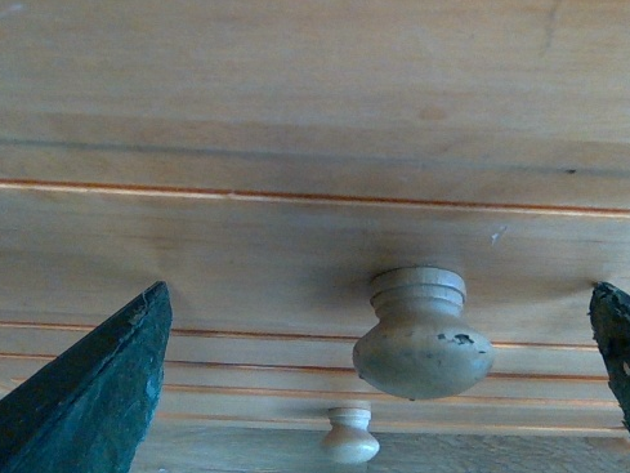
Advance the TCP 90 mm along its approach direction: would it remain short of the round knob @ (348,444)? Write 1 for yes and 0 for no.

0

the move, not forward, that aims the claw at the round knob @ (348,444) in millimeters? Answer in a sentence.

Before approaching the round knob @ (348,444), the arm must first move 1 mm left and 135 mm down.

